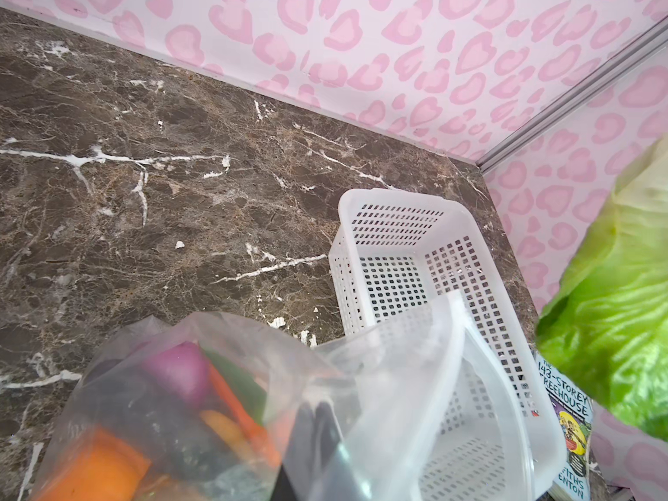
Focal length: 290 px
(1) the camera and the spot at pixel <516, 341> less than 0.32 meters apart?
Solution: No
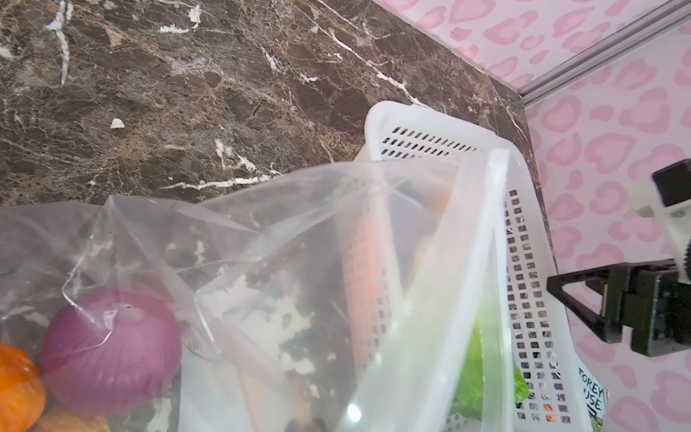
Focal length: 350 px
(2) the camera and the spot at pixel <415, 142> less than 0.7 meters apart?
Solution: Yes
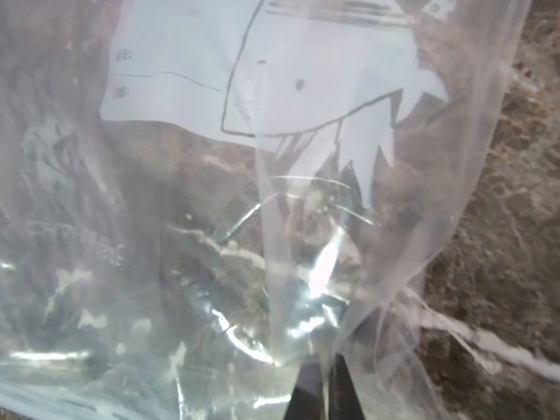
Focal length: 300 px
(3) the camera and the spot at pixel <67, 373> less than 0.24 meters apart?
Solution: Yes
